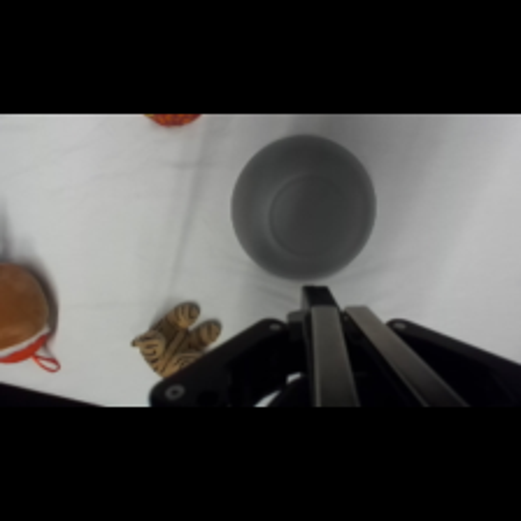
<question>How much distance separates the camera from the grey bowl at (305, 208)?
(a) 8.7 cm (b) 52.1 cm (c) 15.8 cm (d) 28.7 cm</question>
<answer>(d) 28.7 cm</answer>
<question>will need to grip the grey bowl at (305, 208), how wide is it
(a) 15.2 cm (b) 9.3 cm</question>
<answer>(a) 15.2 cm</answer>
